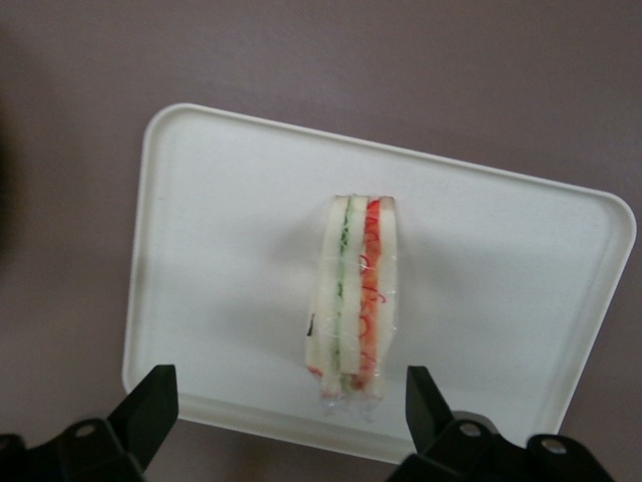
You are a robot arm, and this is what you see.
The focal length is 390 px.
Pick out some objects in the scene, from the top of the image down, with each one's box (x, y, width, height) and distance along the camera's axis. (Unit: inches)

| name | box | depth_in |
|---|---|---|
| white tray | [123, 104, 513, 358] | 12.2 |
| wrapped sandwich | [306, 196, 91, 213] | 9.9 |

